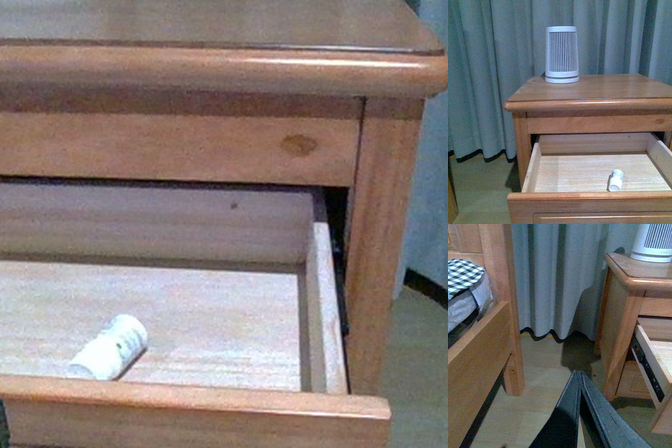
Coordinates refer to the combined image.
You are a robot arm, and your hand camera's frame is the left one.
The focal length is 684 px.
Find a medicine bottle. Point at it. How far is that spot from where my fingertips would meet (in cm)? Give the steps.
Where the fingertips would meet: pixel (277, 422), depth ≈ 10.0 cm
Medicine bottle: pixel (110, 349), depth ≈ 45.5 cm
Forward = object depth - fingertip depth = 45.5 - 10.0 = 35.5 cm
Right of the fingertips ≈ -8.4 cm
Down from the fingertips ≈ 3.1 cm
Straight-line distance = sqrt(forward^2 + right^2 + down^2) = sqrt(35.5^2 + (-8.4)^2 + 3.1^2) = 36.6 cm
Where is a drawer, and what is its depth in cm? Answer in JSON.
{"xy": [173, 441], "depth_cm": 30.2}
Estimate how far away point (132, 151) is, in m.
0.470
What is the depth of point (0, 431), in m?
0.099
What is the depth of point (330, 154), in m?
0.460
